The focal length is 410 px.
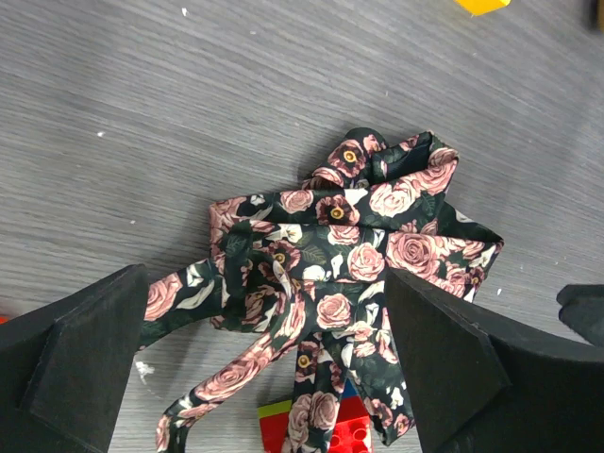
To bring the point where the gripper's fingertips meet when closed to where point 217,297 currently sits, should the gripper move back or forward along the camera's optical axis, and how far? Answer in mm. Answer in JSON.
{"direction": "forward", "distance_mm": 59}

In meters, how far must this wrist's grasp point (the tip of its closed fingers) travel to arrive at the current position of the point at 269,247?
0.062

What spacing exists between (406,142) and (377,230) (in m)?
0.059

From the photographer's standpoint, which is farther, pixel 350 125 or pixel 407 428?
pixel 407 428

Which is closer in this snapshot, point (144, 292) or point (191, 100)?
point (144, 292)

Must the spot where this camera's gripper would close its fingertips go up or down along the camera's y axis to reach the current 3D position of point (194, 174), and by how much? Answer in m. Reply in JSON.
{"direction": "up", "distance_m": 0.046}

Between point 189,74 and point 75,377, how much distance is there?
0.159m

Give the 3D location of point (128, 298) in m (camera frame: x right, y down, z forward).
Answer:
(-0.056, 0.023, 0.126)

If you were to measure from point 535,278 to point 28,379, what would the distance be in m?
0.382

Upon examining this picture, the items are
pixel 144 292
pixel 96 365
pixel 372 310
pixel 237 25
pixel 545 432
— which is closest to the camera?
pixel 545 432

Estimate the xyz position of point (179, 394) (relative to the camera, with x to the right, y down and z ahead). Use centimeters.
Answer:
(-7.1, 9.7, 23.1)

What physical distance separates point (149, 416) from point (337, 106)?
0.691 ft

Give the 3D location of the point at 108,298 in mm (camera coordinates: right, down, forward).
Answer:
(-55, 20, 111)

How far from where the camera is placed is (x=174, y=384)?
0.228 metres

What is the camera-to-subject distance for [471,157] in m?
0.302

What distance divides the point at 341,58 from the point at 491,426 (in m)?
0.210

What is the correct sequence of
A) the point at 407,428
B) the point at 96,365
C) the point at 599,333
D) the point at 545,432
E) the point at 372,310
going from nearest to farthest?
the point at 545,432
the point at 96,365
the point at 599,333
the point at 372,310
the point at 407,428

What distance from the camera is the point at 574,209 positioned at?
0.367 m

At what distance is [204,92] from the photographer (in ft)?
0.682

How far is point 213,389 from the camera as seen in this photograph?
0.591ft

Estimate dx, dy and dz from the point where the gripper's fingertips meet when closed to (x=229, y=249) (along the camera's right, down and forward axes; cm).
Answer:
(-2.1, -0.7, 4.7)

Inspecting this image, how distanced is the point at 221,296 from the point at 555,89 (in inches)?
11.89

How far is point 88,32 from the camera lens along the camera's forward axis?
179 mm

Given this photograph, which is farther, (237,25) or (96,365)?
(237,25)

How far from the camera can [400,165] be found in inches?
9.75

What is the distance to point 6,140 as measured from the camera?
0.172 m

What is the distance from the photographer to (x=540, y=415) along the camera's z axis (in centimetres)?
6.7
